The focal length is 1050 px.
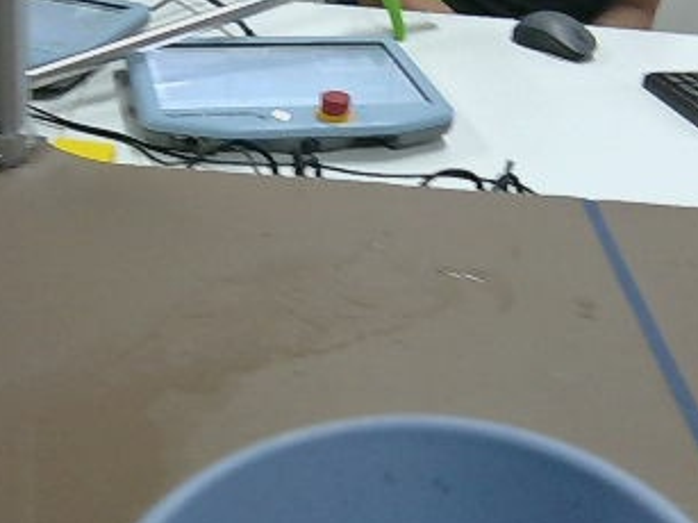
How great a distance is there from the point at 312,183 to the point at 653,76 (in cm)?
64.6

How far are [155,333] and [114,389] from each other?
1.91 inches

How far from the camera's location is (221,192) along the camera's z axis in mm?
664

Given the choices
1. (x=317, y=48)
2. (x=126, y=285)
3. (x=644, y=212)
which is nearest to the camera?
(x=126, y=285)

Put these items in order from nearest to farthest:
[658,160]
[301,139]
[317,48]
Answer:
[301,139] → [658,160] → [317,48]

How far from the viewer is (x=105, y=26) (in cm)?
107.7

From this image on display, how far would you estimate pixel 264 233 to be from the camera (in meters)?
0.626

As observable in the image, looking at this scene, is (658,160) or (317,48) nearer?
(658,160)

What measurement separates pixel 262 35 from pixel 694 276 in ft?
2.116

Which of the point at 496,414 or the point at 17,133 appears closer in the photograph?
the point at 496,414

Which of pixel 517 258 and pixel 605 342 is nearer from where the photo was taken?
pixel 605 342

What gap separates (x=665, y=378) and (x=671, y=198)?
448mm

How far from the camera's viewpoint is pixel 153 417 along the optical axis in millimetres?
478

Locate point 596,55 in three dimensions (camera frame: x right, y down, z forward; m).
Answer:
(0.302, -0.251, 1.276)

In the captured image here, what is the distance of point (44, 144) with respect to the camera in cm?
67.1

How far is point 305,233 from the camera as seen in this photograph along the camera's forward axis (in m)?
0.632

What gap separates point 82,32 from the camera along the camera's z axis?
105.8cm

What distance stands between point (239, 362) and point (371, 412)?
70mm

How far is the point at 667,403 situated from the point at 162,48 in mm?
692

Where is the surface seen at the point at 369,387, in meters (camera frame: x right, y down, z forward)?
(0.010, 0.060, 0.515)

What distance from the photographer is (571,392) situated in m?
0.531

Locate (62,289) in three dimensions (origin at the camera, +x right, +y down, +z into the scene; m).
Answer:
(-0.151, 0.015, 0.551)

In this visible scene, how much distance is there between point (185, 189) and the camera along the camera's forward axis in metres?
0.661
